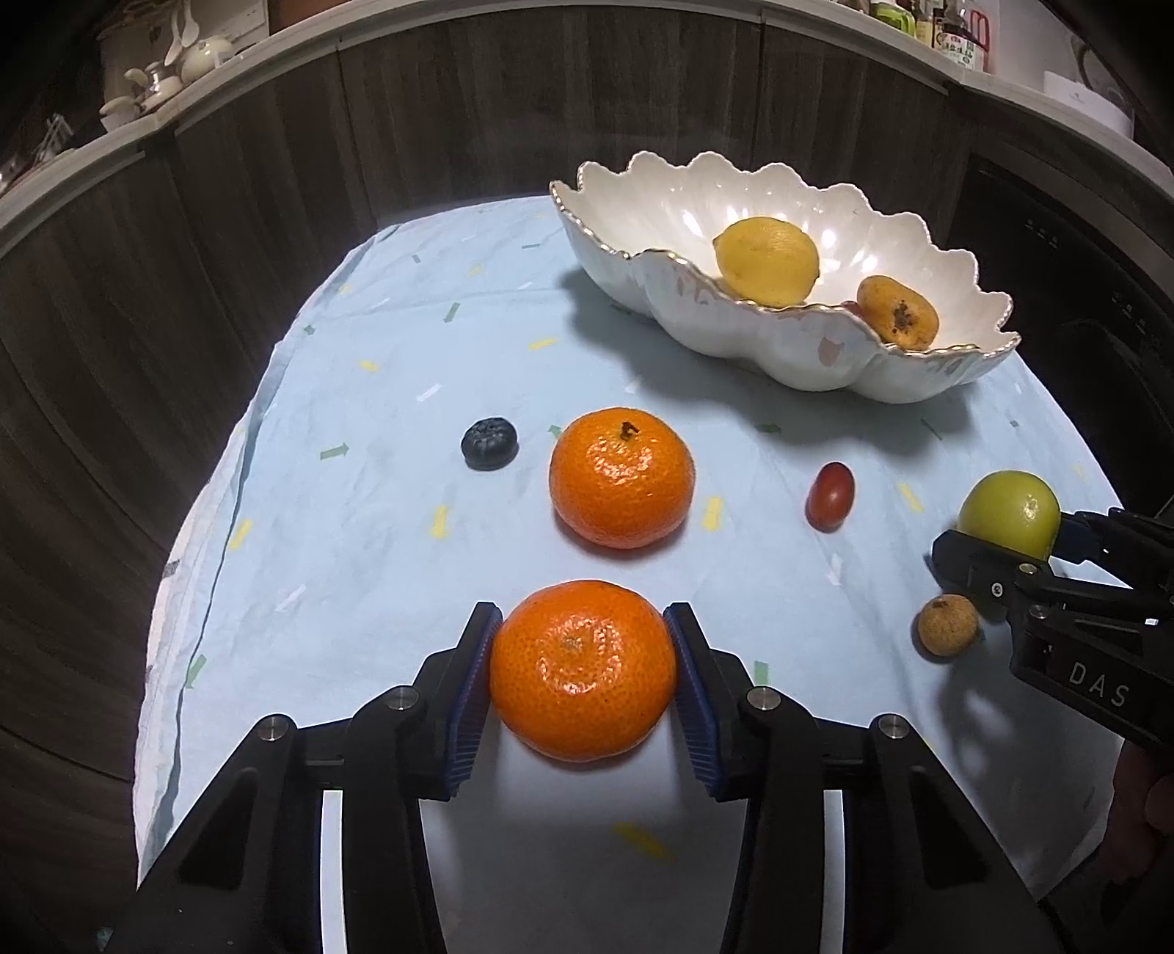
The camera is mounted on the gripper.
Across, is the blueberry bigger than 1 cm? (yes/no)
Yes.
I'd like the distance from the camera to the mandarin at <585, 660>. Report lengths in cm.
Depth: 8.9 cm.
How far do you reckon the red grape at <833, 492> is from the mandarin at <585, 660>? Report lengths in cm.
roughly 11.1 cm
